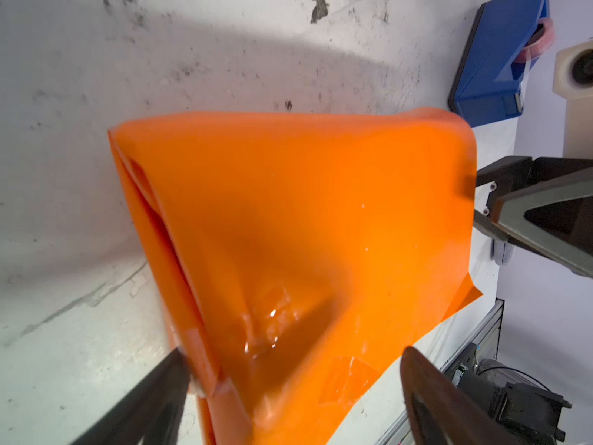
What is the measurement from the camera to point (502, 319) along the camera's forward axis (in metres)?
0.65

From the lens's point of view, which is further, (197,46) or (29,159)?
(197,46)

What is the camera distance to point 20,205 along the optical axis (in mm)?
102

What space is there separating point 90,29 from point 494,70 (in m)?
0.38

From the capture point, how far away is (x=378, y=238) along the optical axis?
12.9cm

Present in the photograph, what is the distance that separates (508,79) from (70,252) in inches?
16.88

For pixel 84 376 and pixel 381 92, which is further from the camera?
pixel 381 92

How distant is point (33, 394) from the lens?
0.11 m

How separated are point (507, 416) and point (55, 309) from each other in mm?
560

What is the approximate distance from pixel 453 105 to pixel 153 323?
1.246 feet

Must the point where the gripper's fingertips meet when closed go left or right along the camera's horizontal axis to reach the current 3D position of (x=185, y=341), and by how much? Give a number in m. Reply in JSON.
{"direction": "left", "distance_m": 0.037}

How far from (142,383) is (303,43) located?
0.20 m

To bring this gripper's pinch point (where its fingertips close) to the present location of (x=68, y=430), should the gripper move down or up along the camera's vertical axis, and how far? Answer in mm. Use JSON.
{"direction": "down", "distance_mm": 44}

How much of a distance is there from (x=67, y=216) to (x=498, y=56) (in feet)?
1.39

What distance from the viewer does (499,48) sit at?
0.29 m

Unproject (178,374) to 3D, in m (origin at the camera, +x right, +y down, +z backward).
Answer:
(-0.041, 0.049, -0.087)

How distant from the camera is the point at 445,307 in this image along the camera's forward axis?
191 millimetres

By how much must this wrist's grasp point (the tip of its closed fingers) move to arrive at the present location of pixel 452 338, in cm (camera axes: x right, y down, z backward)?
(27.6, 14.1, -34.7)

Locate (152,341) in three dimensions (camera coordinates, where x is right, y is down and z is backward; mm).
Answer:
(-80, 61, -139)

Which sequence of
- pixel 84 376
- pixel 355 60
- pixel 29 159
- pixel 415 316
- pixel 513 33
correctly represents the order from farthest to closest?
pixel 513 33
pixel 355 60
pixel 415 316
pixel 84 376
pixel 29 159

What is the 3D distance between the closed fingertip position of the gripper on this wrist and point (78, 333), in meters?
0.10

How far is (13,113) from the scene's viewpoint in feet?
0.32

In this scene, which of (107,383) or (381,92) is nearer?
(107,383)

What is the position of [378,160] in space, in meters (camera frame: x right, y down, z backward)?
(0.040, -0.028, -0.121)

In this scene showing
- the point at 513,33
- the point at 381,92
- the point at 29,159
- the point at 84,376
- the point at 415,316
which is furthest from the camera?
the point at 513,33

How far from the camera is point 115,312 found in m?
0.13

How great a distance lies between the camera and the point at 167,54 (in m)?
0.12
